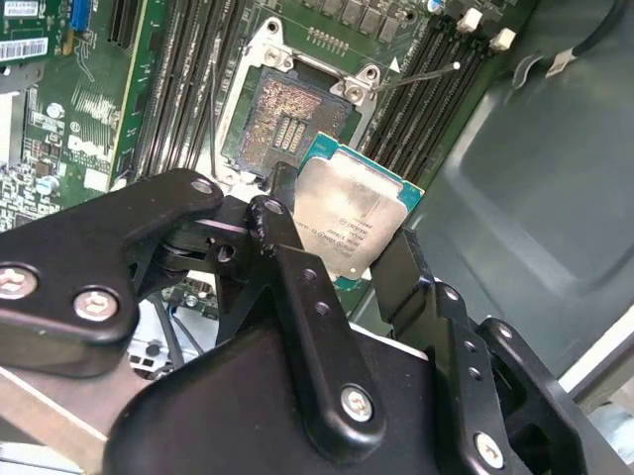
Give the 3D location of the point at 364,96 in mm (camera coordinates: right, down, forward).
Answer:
(26, -75, 210)

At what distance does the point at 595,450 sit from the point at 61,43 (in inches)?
9.67

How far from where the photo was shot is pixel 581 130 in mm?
155

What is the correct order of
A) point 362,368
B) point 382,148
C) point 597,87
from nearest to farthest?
point 362,368 → point 597,87 → point 382,148

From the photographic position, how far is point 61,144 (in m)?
0.219

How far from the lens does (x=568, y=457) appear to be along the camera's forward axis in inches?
3.29

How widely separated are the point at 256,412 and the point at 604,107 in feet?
0.547

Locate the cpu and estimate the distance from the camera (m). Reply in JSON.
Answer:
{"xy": [355, 215], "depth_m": 0.144}

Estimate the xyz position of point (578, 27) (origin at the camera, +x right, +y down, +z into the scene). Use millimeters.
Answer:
(115, -92, 170)

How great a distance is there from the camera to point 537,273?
148 mm

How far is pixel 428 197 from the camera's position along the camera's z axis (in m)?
0.244

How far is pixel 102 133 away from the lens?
217 mm

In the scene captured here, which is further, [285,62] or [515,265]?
[285,62]

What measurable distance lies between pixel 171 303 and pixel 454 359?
220 mm

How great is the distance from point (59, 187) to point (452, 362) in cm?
24.0

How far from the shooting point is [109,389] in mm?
60

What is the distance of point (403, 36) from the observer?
0.202 m

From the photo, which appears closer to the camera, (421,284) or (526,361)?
(526,361)
